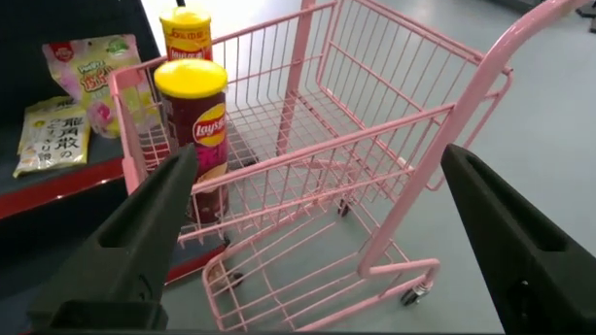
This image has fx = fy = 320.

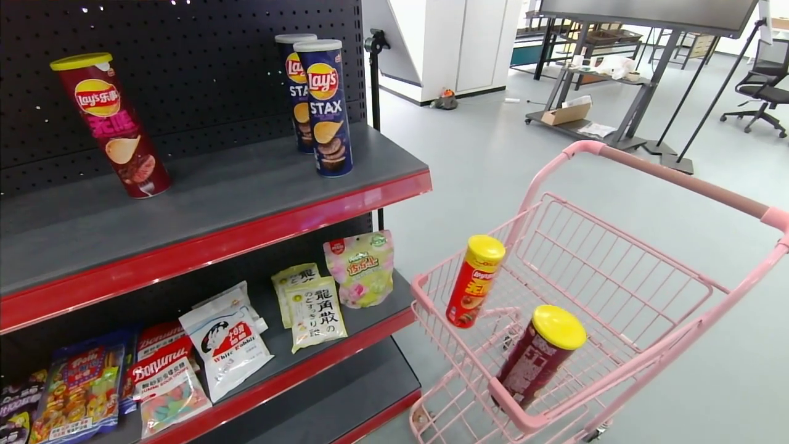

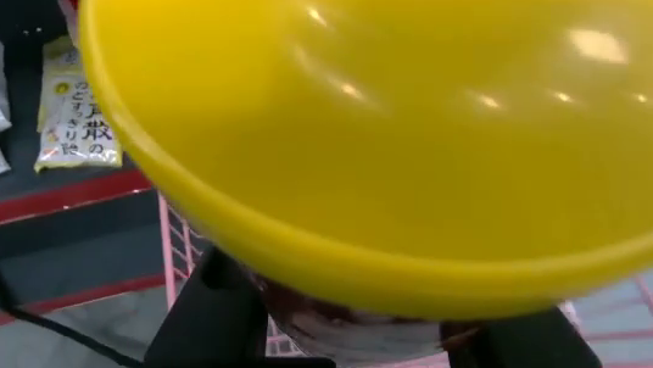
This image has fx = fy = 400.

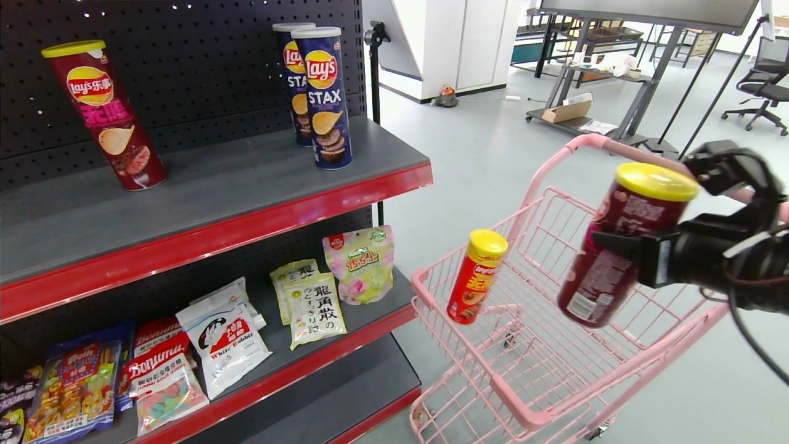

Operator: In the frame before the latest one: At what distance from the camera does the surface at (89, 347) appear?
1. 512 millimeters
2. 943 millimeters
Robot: 2
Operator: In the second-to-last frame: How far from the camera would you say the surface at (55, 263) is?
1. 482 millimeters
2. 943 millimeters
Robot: 2
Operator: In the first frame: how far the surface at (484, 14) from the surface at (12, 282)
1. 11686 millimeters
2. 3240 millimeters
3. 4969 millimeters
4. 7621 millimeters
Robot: 2
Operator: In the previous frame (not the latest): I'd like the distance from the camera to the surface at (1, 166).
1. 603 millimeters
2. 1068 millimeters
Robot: 1
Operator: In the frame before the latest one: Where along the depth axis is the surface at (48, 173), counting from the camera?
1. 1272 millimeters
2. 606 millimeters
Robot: 2
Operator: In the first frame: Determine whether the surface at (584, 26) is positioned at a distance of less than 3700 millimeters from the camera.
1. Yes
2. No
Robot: 1
